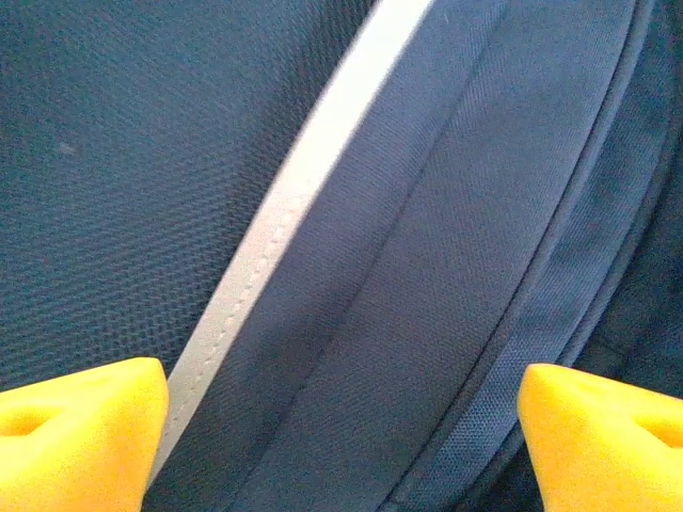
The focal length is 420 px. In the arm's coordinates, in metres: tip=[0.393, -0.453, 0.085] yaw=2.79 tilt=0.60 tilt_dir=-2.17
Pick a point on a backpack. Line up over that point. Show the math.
Backpack: pixel (127, 160)
Spot straight below the gripper: (331, 389)
Offset right in the image ≈ -0.050 m
Offset up in the image ≈ 0.056 m
Image right, in the arm's axes = (cos(yaw), sin(yaw)) = (cos(2.79), sin(2.79)) = (-0.939, 0.344)
Image up, in the arm's axes = (-sin(yaw), cos(yaw)) = (-0.344, -0.939)
Move = offset right × image right + offset up × image up = -0.050 × (-0.939, 0.344) + 0.056 × (-0.344, -0.939) = (0.028, -0.070) m
New position = tip + move = (0.393, -0.453) + (0.028, -0.070) = (0.421, -0.523) m
Distance to move = √(0.028² + (-0.070)²) = 0.075 m
Lined up to begin with (within 0.02 m)? 0.075 ≥ 0.02, so no
